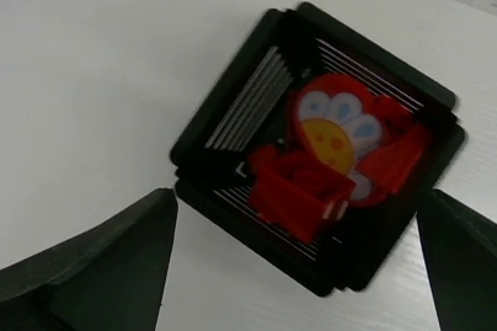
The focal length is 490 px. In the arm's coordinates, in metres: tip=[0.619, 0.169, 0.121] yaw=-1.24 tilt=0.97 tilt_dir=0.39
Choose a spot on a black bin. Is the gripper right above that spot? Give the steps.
Black bin: at (298, 46)
Spot straight below the gripper: (306, 193)
Offset right in the picture ≈ -0.004 m
Offset up in the picture ≈ 0.063 m
Picture right, in the arm's axes = (cos(yaw), sin(yaw)) = (cos(-1.24), sin(-1.24)) = (0.325, -0.946)
Picture up, in the arm's axes = (-sin(yaw), cos(yaw)) = (0.946, 0.325)
Move = offset right * picture right + offset up * picture up = -0.004 * (0.325, -0.946) + 0.063 * (0.946, 0.325) = (0.058, 0.024) m
Target = tip + move = (0.619, 0.169) + (0.058, 0.024) = (0.677, 0.193) m
Length of the move = sqrt(0.058^2 + 0.024^2) = 0.063 m
Lined up (within 0.02 m)? 0.063 >= 0.02, so no
